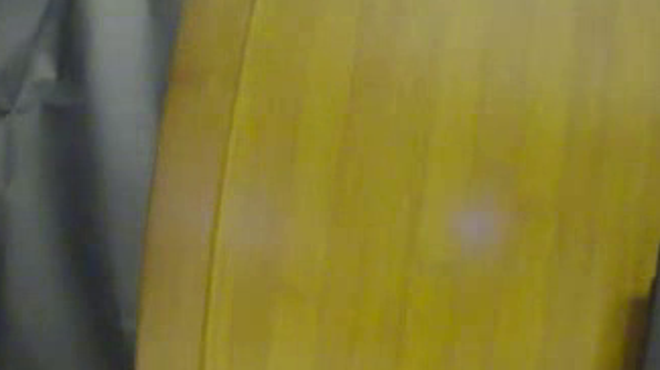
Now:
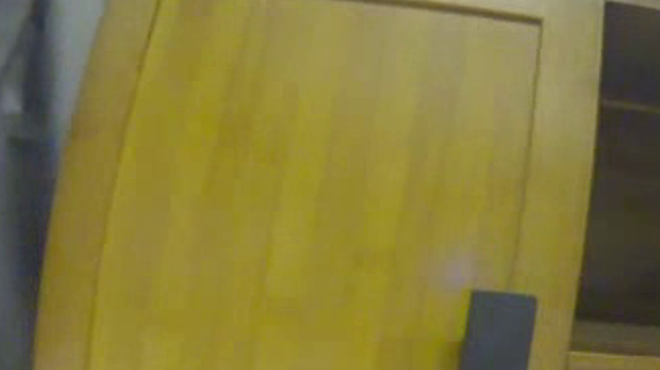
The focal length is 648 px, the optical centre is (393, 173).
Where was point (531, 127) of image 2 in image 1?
out of view
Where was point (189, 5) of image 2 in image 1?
out of view
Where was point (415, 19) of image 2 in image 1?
out of view
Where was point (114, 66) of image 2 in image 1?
[221, 1]
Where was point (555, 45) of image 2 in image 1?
out of view
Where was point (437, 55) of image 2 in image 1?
out of view
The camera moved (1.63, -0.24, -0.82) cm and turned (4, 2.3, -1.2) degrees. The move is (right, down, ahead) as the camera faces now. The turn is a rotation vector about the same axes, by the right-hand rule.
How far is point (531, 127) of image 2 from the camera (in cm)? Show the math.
In image 1: out of view, so can't triangulate
Depth ≈ 8.6 cm
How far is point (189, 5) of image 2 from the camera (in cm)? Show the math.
In image 1: out of view, so can't triangulate
Depth ≈ 9.2 cm
